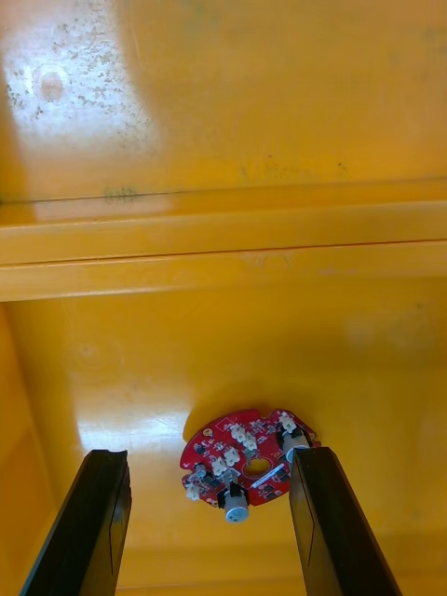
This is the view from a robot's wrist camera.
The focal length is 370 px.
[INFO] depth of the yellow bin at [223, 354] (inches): 9.0
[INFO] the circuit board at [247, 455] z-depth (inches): 9.4
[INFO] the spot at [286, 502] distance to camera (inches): 10.6
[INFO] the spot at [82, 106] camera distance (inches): 7.3
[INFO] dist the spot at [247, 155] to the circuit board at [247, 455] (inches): 7.3
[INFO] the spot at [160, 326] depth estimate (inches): 8.8
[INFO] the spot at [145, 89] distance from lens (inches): 7.2
